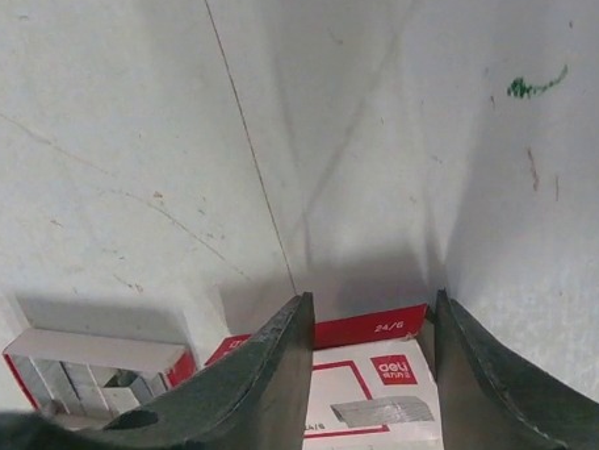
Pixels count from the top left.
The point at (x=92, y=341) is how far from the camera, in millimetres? 204 mm.
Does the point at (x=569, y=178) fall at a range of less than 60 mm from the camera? No.
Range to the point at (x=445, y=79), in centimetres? 11.8 cm.
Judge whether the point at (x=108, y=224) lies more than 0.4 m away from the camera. No.
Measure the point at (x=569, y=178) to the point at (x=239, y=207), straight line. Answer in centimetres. 8.3 cm.
